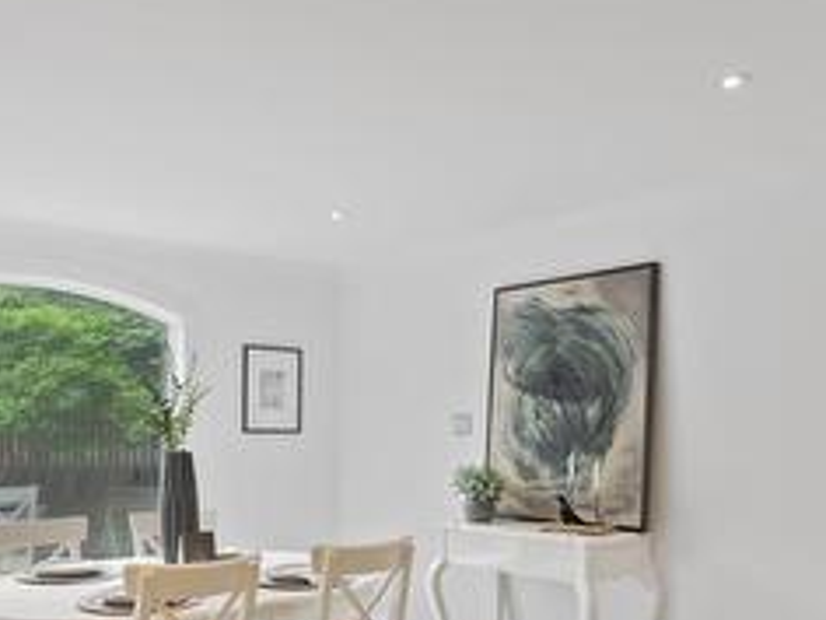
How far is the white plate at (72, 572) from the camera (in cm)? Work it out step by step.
Endpoints: (30, 572), (104, 572)
True size ≈ 29.2 cm
Size in pixels = 104 - 30 = 74 px
Focal length ≈ 840 px
Distance = focal length · true size / size in pixels = 840 · 29.2 / 74 = 331.5 cm
